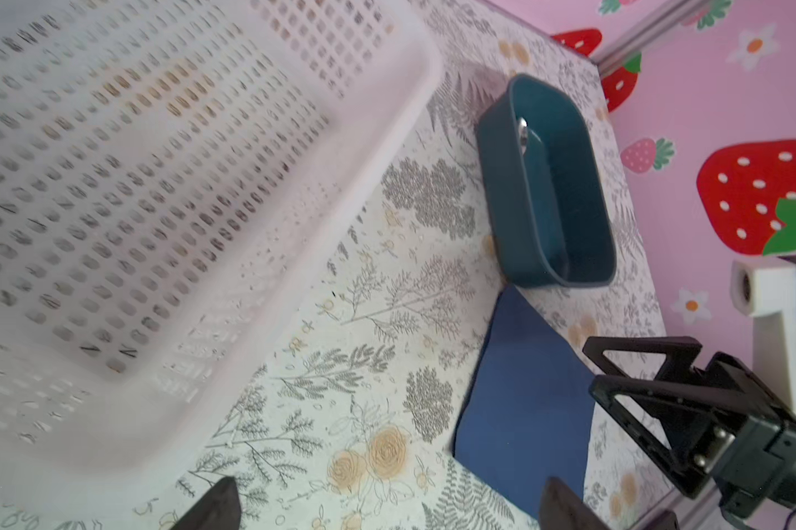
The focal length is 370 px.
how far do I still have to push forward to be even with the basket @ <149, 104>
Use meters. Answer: The along-axis distance from the fingertips to the basket @ <149, 104> works out to 0.233 meters.
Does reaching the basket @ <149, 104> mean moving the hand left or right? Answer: Measured against the claw, the basket @ <149, 104> lies left.
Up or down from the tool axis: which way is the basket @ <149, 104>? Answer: For pointing at the basket @ <149, 104>, the required vertical shift in gripper coordinates is up.
